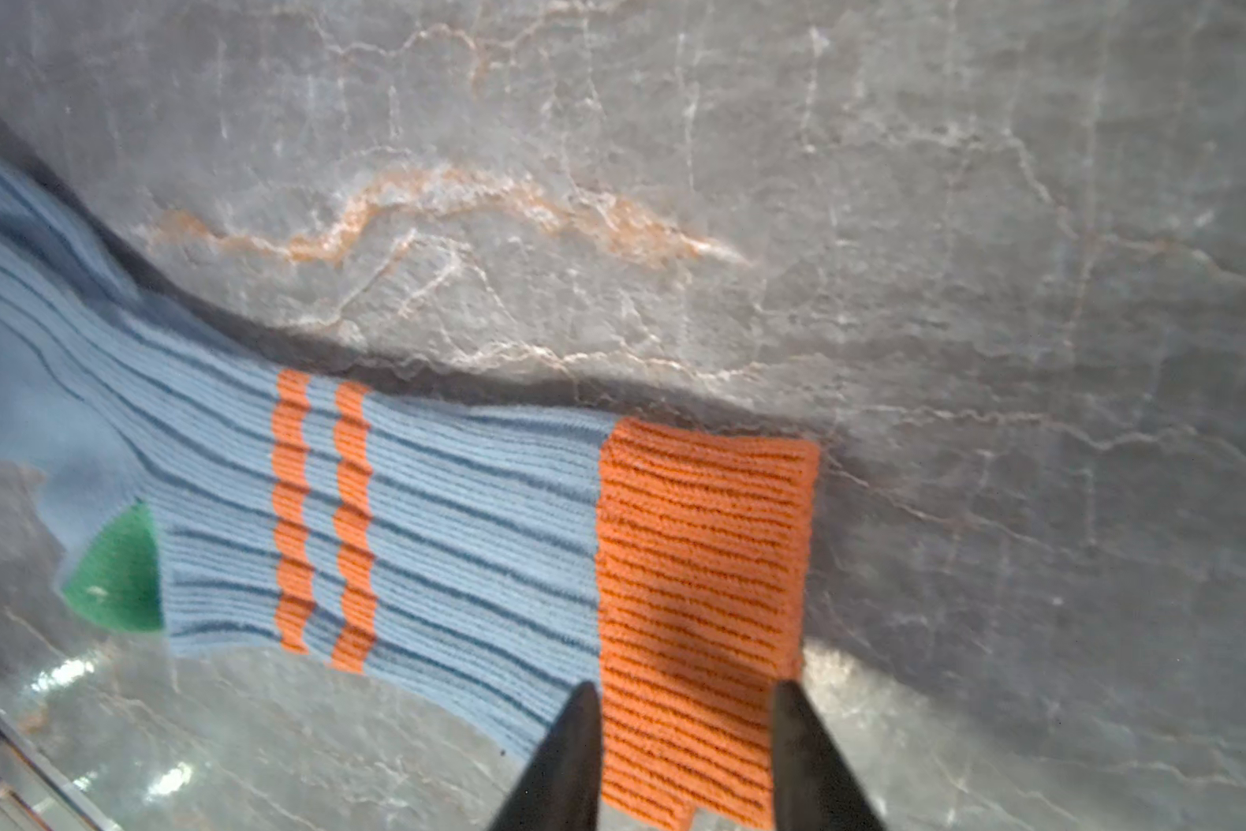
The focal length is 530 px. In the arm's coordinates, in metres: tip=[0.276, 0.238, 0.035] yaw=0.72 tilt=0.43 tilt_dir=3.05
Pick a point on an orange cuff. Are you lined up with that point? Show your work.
Orange cuff: pixel (699, 544)
Spot straight below the gripper: (701, 679)
Gap right in the image: about -0.001 m
Gap up in the image: about 0.026 m
Image right, in the arm's axes = (cos(yaw), sin(yaw)) = (cos(0.72), sin(0.72)) = (0.752, 0.659)
Image up, in the arm's axes = (-sin(yaw), cos(yaw)) = (-0.659, 0.752)
Move = gap right * image right + gap up * image up = -0.001 * (0.752, 0.659) + 0.026 * (-0.659, 0.752) = (-0.018, 0.019) m
Goal = tip + move = (0.276, 0.238) + (-0.018, 0.019) = (0.258, 0.257) m
Length of the move = sqrt((-0.018)^2 + 0.019^2) = 0.026 m
Lined up (within 0.02 m)? 0.026 >= 0.02, so no
